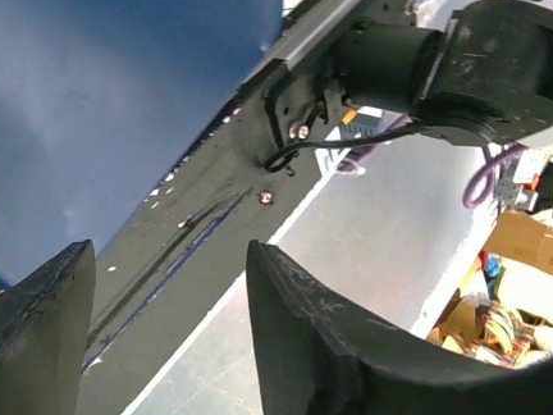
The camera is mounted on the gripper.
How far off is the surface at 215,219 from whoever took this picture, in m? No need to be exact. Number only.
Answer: 0.38
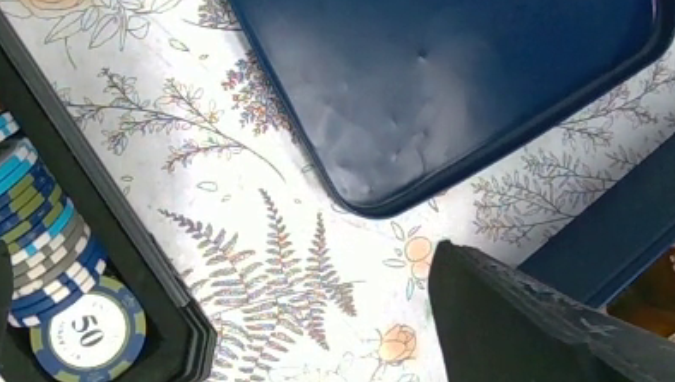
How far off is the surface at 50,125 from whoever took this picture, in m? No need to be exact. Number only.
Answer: 0.23
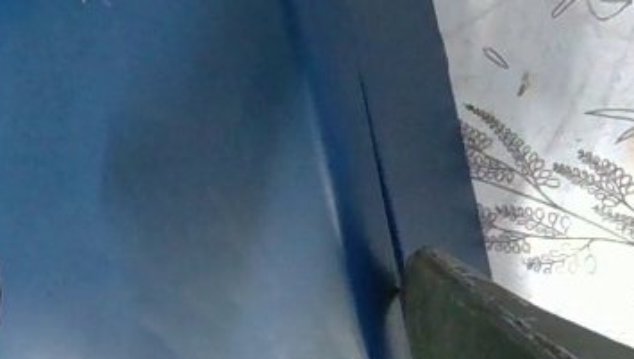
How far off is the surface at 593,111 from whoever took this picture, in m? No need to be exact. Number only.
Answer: 0.19
